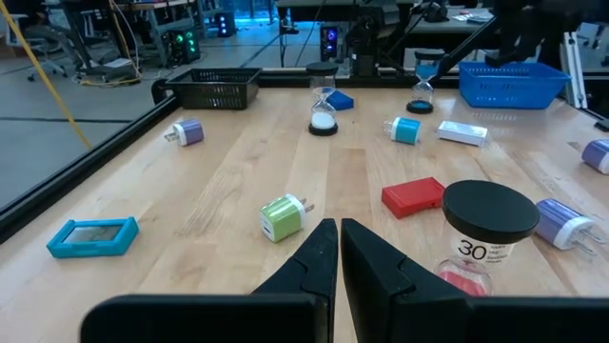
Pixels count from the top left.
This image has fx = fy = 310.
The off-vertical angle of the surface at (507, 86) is 7 deg.
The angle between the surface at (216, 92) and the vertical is 2 deg.
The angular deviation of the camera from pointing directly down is 59 deg.
